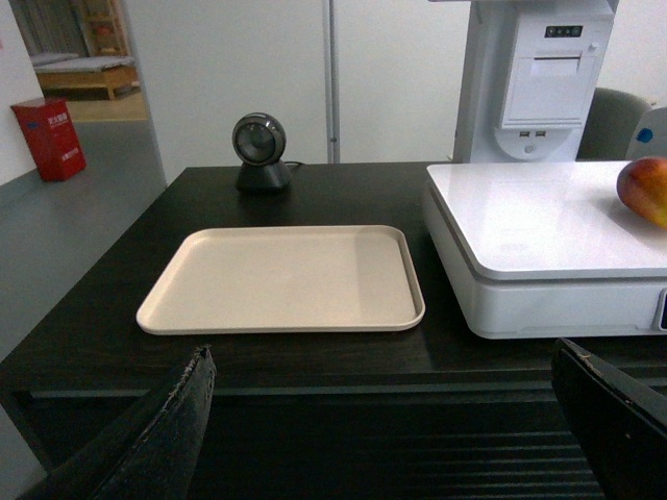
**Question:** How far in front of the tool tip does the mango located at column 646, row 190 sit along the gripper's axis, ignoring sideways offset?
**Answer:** 306 millimetres.

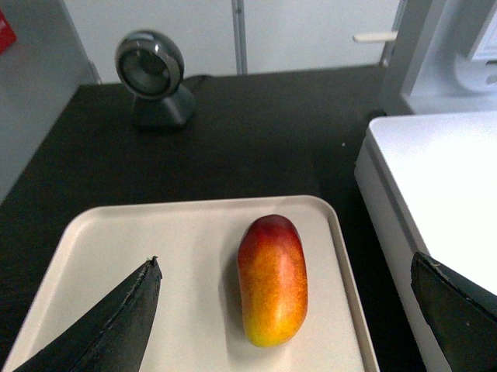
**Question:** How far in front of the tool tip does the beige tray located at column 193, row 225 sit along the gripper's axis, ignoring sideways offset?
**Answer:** 212 millimetres.

